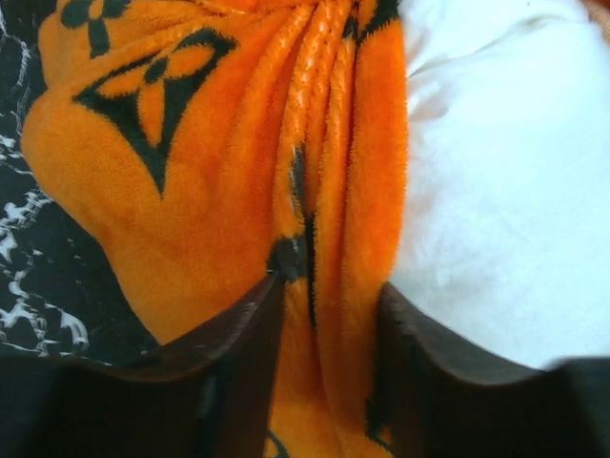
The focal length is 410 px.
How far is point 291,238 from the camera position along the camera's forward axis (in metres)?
0.139

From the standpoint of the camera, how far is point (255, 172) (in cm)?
15.2

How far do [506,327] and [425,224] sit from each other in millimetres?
46

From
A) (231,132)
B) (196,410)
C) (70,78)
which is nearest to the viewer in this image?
(196,410)

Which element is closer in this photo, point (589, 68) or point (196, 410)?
point (196, 410)

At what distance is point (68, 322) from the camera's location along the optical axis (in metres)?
0.302

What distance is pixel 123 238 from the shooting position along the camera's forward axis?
17.6 centimetres

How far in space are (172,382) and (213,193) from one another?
0.363ft

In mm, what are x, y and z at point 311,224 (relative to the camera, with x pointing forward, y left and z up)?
(141, -2, 1)

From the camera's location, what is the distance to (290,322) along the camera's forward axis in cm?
14.2

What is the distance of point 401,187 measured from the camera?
13.1 cm

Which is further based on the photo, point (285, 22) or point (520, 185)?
point (285, 22)

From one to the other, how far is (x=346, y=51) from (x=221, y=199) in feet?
0.232

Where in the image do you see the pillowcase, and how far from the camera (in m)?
(332,239), 0.134 m

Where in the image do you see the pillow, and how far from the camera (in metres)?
[538,191], 0.139 metres

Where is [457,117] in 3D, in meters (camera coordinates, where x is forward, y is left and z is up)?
(0.135, -0.051, 0.037)

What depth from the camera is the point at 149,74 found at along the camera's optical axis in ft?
0.564

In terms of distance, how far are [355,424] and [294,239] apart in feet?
0.213

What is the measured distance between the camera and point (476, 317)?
0.136m
